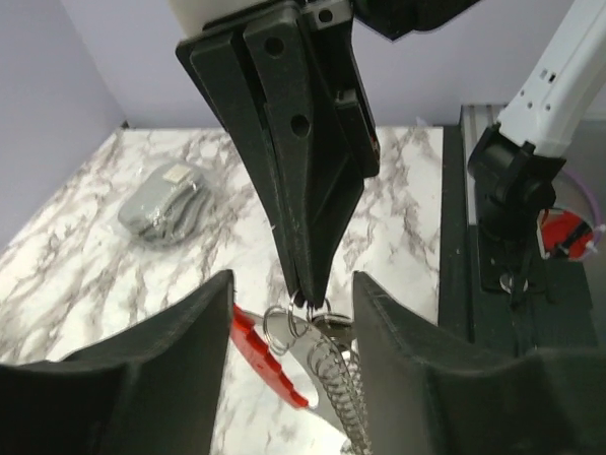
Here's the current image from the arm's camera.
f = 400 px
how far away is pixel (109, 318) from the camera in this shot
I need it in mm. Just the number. 534
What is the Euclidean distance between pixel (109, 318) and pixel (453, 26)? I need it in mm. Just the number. 676
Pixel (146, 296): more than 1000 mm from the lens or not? no
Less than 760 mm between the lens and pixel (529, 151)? yes
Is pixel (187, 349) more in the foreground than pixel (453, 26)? yes
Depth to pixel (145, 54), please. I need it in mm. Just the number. 803
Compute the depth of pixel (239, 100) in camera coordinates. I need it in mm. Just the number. 172
